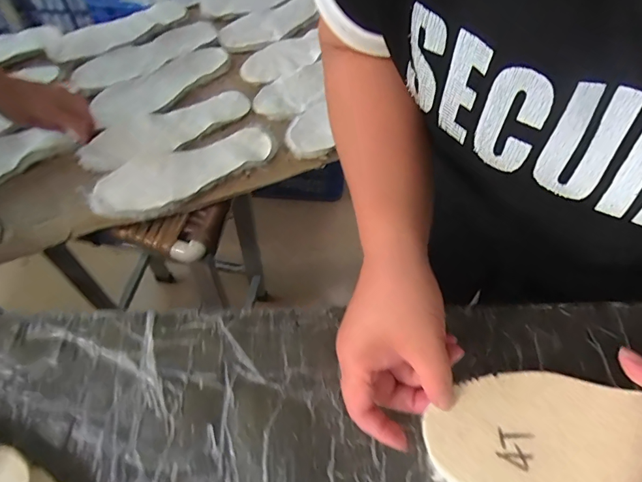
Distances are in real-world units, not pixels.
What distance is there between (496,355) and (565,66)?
0.698 feet

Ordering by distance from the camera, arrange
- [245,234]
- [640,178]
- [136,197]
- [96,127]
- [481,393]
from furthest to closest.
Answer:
[245,234] > [96,127] > [136,197] > [481,393] > [640,178]

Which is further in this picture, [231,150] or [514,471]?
[231,150]

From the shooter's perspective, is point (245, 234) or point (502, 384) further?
point (245, 234)

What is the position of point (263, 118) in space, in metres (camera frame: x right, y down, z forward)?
(-0.094, -0.199, 0.722)

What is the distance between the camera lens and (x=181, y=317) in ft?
1.144

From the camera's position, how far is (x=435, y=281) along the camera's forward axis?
290 millimetres

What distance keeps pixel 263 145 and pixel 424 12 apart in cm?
44.7

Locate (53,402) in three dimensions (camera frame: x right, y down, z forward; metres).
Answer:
(-0.193, 0.116, 0.313)

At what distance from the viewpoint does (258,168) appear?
66.4cm

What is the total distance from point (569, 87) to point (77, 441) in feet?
1.228

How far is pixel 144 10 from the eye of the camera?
0.866 metres

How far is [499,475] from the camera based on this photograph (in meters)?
0.269

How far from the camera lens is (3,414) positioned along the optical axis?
0.308 meters

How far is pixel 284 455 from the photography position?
30.1 centimetres

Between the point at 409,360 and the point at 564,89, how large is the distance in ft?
0.573

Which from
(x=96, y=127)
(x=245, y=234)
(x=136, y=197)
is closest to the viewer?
(x=136, y=197)

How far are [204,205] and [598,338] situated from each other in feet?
1.659

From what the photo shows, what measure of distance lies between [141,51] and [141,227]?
1.180 ft

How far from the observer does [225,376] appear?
0.328 meters

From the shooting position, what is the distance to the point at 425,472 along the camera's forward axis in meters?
0.302

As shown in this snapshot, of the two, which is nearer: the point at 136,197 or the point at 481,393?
the point at 481,393

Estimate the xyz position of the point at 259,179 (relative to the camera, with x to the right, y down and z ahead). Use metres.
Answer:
(-0.093, -0.093, 0.664)
